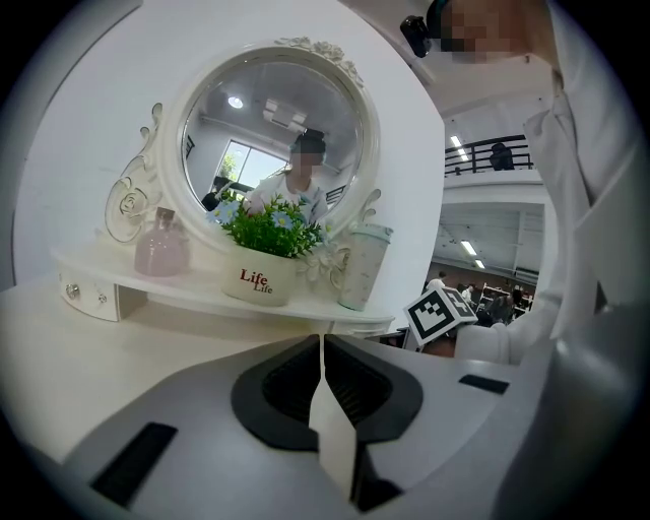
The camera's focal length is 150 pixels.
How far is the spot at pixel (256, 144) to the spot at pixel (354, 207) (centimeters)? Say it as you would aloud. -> twenty-eight centimetres
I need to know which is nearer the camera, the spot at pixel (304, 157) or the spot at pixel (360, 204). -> the spot at pixel (304, 157)
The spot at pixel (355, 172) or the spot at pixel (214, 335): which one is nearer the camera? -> the spot at pixel (214, 335)
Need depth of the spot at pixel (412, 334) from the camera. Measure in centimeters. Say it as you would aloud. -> nineteen centimetres
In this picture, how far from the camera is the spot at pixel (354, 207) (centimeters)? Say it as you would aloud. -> thirty-eight centimetres
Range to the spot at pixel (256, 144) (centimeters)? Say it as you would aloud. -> twenty-eight centimetres
